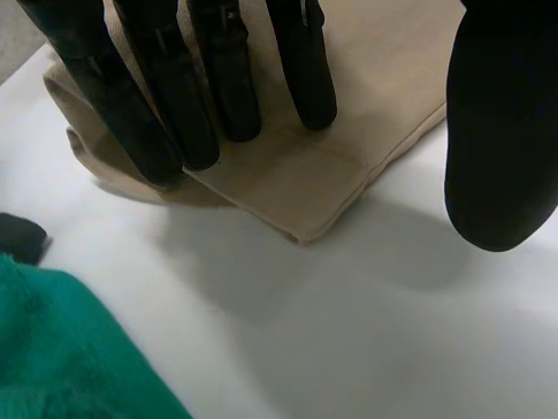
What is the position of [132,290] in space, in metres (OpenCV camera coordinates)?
(-0.066, 0.037, 0.204)

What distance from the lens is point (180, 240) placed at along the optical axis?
212 millimetres

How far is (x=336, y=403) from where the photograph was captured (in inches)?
5.43

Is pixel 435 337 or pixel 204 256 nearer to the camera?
pixel 435 337

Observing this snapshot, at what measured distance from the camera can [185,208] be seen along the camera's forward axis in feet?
0.732

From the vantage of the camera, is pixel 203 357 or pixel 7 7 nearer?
pixel 203 357

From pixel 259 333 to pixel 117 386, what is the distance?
0.193ft

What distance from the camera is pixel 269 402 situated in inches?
5.80

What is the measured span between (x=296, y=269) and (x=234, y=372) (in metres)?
0.044

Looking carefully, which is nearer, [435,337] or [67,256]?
[435,337]

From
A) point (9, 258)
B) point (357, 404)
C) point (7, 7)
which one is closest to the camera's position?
point (357, 404)

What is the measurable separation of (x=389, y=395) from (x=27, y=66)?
0.577 m

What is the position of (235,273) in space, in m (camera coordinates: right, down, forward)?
(-0.018, 0.026, 0.185)

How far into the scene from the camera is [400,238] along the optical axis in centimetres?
16.2

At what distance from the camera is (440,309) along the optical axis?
14.1cm

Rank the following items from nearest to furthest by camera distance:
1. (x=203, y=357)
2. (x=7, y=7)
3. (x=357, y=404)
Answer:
(x=357, y=404) < (x=203, y=357) < (x=7, y=7)

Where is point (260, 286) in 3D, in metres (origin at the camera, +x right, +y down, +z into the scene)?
(-0.007, 0.030, 0.176)

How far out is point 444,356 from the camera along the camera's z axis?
0.435 feet

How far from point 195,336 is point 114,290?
5.7cm

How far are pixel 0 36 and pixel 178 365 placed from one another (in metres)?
0.541

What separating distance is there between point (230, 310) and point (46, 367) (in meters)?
0.081

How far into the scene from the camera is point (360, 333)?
0.484 ft

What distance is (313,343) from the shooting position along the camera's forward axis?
153mm
